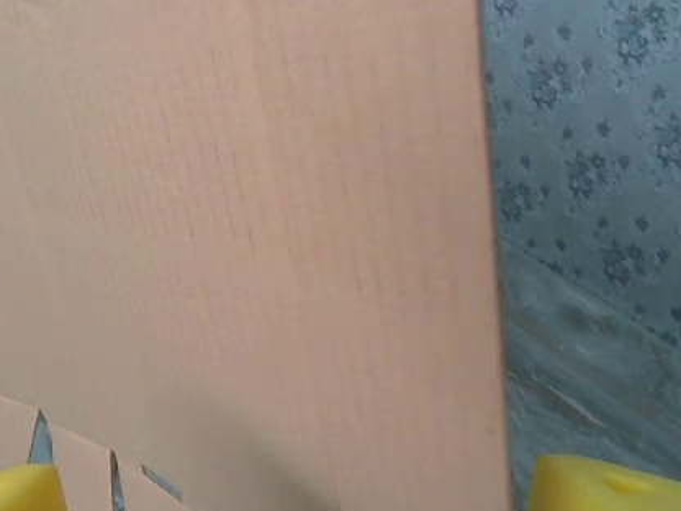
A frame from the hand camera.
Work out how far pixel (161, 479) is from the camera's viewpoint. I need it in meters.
about 0.172m

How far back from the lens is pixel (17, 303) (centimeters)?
about 18.4cm

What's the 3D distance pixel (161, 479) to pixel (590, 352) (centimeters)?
about 46.7cm

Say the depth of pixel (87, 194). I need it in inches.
about 5.4in

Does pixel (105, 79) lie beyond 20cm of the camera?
nope

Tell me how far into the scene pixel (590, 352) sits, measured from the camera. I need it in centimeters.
about 55.9cm

